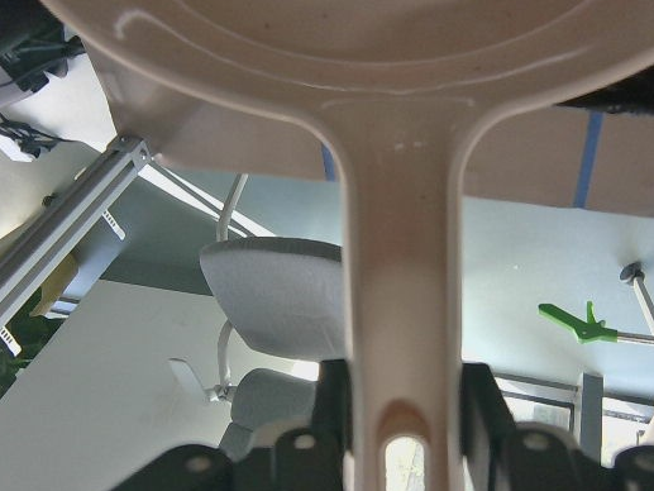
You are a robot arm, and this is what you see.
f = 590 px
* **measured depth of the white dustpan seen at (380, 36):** 17.8 cm
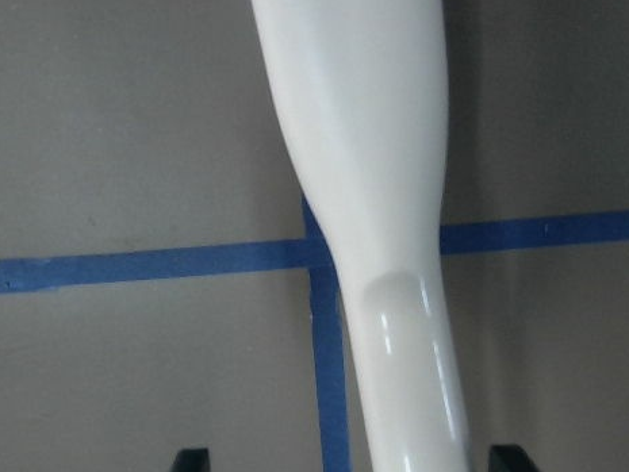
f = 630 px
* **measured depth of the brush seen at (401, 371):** 14.1 cm
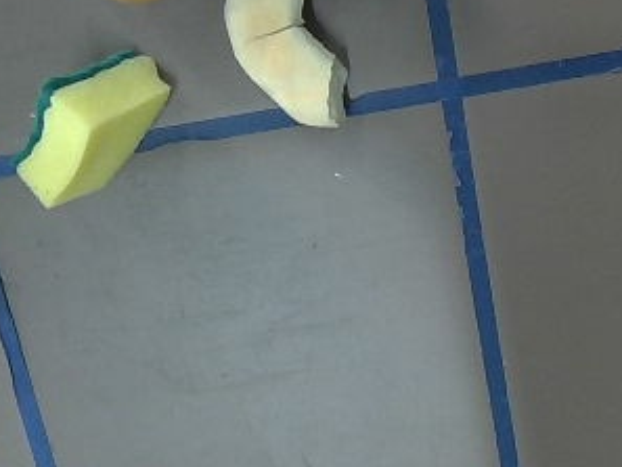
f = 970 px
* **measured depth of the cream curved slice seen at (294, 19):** 44.2 cm
